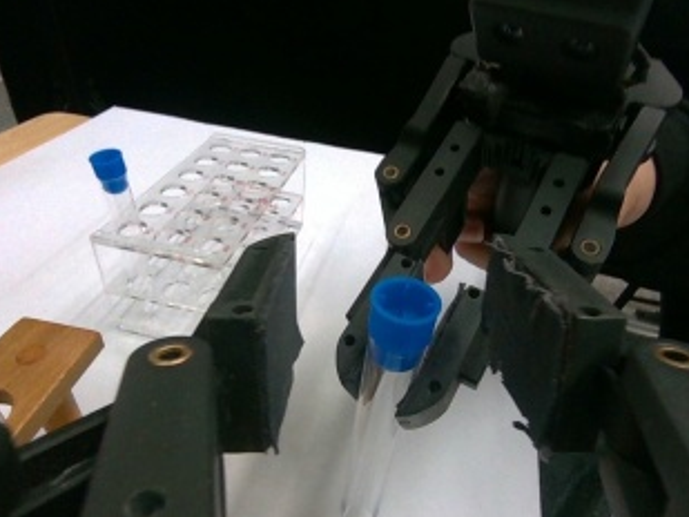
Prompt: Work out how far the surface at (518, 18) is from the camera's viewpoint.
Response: About 12.0 centimetres from the camera.

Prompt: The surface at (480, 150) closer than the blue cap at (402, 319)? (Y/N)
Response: N.

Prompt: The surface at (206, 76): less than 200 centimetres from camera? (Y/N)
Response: Y.

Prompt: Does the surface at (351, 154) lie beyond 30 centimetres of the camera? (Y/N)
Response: Y.

